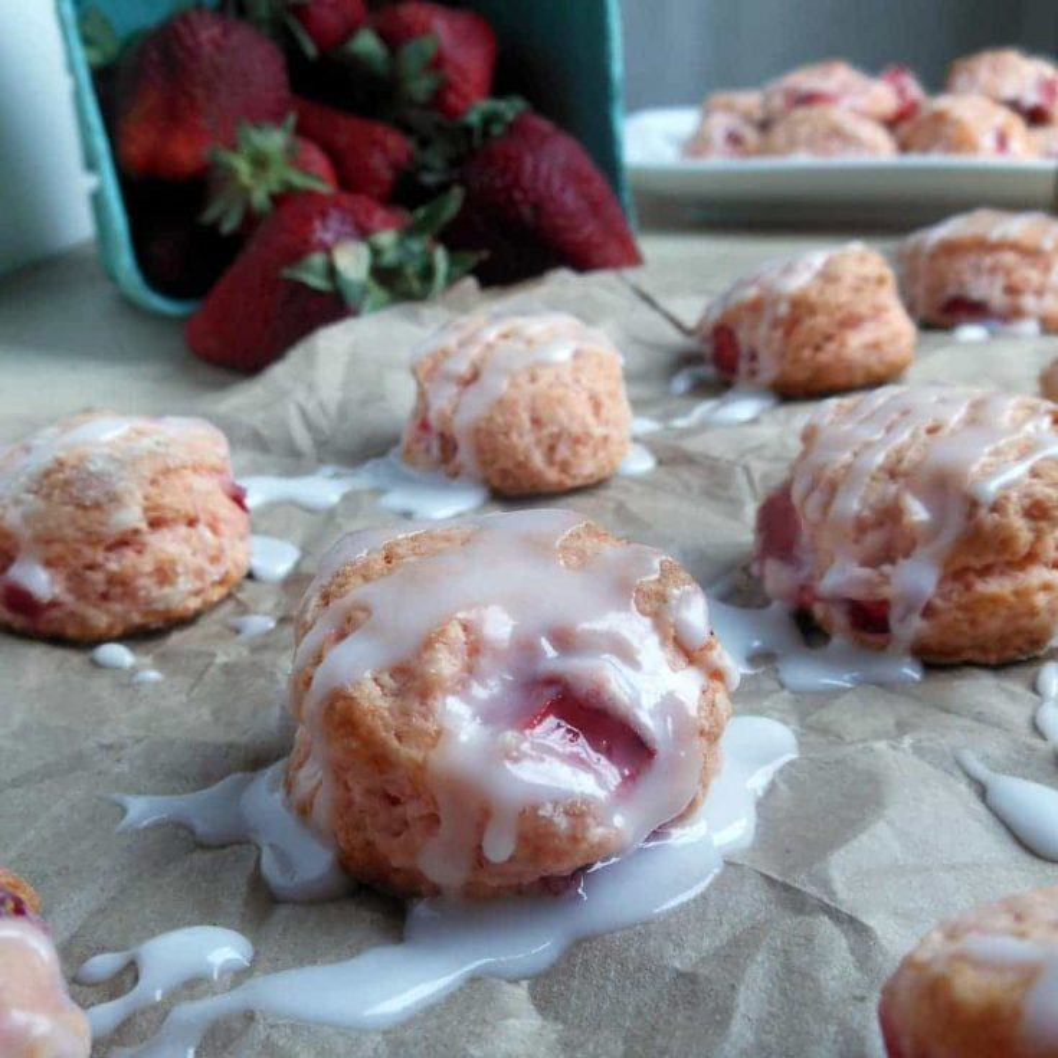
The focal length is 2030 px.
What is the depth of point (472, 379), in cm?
30.1
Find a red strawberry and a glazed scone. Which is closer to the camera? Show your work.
Red strawberry: at (320, 272), depth ≈ 35.4 cm
Glazed scone: at (498, 700), depth ≈ 20.4 cm
Compare the depths: 20.4 < 35.4
Closer: glazed scone
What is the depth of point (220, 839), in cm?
21.5
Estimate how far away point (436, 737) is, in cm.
20.0
